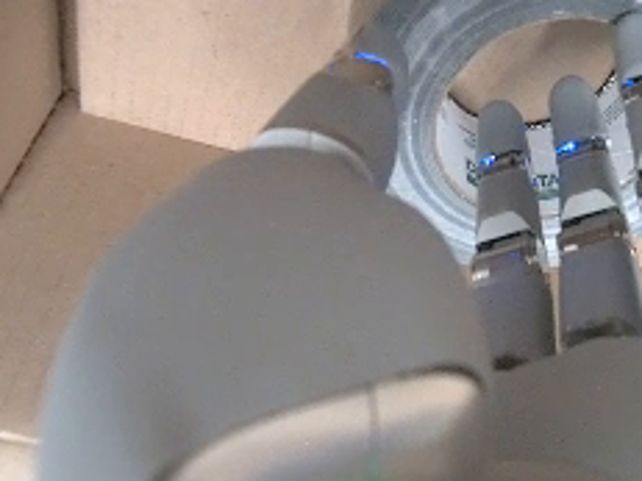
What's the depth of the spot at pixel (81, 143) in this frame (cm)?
approximately 27.1 cm
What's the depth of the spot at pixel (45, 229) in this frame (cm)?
approximately 24.6 cm
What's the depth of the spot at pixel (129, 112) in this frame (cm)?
approximately 27.5 cm
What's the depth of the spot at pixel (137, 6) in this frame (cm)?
approximately 23.6 cm
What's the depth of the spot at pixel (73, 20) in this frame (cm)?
approximately 24.3 cm
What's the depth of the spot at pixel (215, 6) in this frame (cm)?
approximately 23.2 cm
